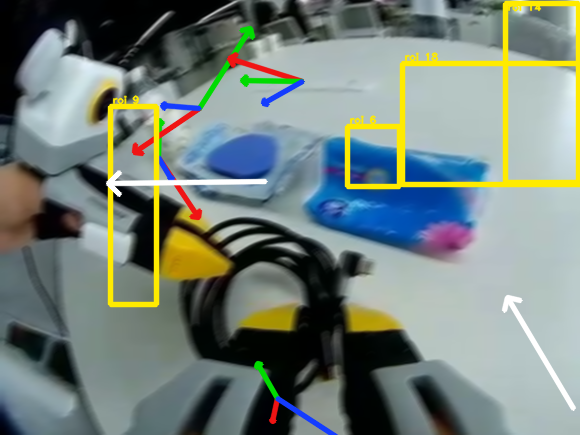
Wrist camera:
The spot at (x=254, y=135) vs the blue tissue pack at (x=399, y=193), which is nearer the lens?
blue tissue pack at (x=399, y=193)
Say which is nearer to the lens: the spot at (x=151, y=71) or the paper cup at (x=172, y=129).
paper cup at (x=172, y=129)
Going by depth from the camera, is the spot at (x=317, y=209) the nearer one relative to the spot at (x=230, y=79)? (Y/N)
Y
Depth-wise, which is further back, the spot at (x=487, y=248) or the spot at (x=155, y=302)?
spot at (x=155, y=302)
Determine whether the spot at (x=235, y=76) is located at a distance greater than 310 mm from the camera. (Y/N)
Y
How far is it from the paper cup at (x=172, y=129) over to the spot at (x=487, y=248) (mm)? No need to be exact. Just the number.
408
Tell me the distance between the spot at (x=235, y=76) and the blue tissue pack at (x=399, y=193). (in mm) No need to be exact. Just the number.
789
